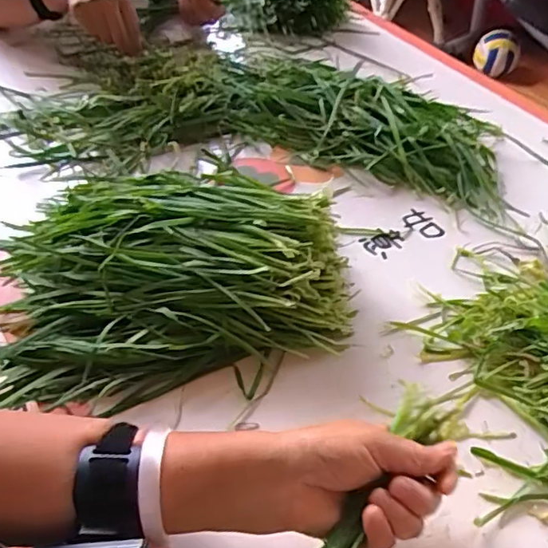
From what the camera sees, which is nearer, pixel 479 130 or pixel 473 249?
pixel 473 249

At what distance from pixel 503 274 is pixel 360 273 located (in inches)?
6.02

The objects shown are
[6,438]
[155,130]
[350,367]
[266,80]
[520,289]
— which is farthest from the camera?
[266,80]

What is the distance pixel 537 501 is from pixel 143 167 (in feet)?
1.78

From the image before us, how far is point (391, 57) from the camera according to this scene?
100.5 cm

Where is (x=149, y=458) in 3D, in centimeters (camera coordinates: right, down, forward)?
(-7.4, 11.0, 32.5)

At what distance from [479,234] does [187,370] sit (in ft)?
1.20

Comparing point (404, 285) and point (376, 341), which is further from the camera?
point (404, 285)

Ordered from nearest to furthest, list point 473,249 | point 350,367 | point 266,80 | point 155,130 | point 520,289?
point 350,367 → point 520,289 → point 473,249 → point 155,130 → point 266,80

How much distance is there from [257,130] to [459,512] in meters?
0.53

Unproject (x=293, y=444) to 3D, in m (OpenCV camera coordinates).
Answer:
(0.012, 0.105, 0.332)

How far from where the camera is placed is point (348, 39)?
3.320 feet

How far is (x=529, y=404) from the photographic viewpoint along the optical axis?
449 millimetres

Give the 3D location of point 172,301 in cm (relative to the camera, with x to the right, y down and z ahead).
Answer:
(-8.5, 2.4, 47.1)

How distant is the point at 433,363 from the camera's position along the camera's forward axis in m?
0.49

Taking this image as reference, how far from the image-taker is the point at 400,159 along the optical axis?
68.5 cm

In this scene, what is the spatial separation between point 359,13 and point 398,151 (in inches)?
19.24

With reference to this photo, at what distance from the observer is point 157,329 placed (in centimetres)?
46.4

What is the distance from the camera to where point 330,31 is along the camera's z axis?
998mm

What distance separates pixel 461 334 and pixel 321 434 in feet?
0.74

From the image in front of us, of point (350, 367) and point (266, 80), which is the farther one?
point (266, 80)

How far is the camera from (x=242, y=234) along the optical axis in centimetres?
49.0

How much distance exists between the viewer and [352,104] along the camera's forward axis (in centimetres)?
74.6
